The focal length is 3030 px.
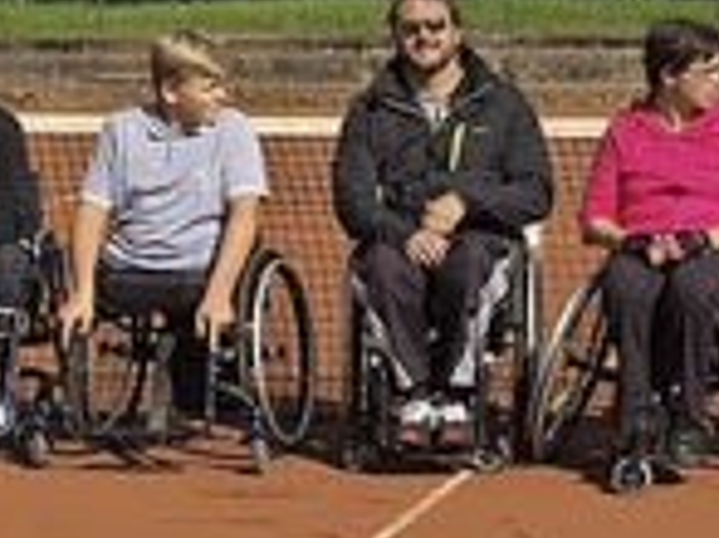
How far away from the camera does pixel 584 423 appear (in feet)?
26.7

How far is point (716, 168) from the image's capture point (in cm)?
720

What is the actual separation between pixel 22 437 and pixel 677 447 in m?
1.68

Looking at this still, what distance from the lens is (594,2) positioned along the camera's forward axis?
88.2 ft

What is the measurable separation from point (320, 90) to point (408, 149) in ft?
58.8

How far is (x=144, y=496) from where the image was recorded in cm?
712

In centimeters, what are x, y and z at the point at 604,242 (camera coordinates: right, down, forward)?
(58, -6, 720)

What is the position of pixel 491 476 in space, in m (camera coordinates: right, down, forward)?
(0.31, 0.50, 7.25)

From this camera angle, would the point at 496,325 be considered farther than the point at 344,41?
No

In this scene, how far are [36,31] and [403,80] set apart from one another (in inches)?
760

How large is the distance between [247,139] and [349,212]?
17.0 inches

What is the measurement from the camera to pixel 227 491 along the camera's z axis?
7.20 metres

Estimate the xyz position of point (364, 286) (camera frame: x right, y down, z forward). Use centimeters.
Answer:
(1, 4, 729)

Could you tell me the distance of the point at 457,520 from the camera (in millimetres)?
6701

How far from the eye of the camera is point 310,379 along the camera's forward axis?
7480 mm

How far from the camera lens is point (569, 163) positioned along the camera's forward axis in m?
17.2

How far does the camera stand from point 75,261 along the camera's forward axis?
758 cm

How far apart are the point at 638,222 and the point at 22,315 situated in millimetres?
1596

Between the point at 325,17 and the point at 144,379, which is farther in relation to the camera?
the point at 325,17

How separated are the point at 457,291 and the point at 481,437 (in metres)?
0.37

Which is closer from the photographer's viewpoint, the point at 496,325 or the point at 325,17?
the point at 496,325
